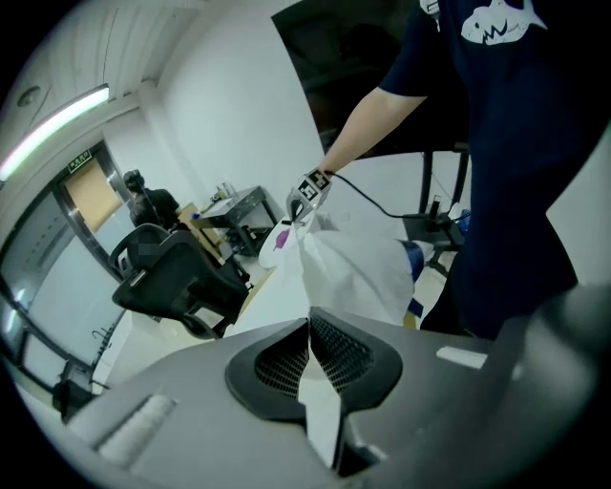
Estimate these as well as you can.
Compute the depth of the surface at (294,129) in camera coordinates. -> It's about 88.7 centimetres away.
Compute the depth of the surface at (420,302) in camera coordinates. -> It's about 86.7 centimetres away.
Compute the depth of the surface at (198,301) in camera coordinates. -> It's about 59.5 centimetres away.
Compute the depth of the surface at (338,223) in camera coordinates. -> It's about 136.8 centimetres away.
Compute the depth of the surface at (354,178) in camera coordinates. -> It's about 100.4 centimetres away.
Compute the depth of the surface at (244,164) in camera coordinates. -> It's about 125.7 centimetres away.
